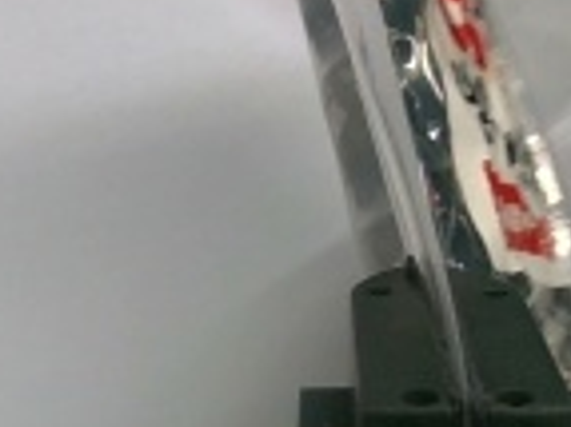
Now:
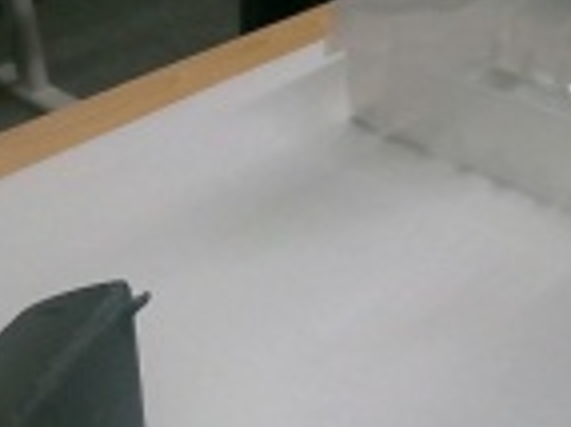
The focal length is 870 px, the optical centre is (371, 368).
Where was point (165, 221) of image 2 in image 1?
out of view
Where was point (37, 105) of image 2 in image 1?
out of view
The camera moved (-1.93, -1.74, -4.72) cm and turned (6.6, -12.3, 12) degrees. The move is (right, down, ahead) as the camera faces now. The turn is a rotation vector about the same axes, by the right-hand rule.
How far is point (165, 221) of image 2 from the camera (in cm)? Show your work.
Same point in image 1: out of view, so can't triangulate
Estimated depth: about 43.1 cm
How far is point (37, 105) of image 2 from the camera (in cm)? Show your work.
Same point in image 1: out of view, so can't triangulate
Estimated depth: about 185.0 cm
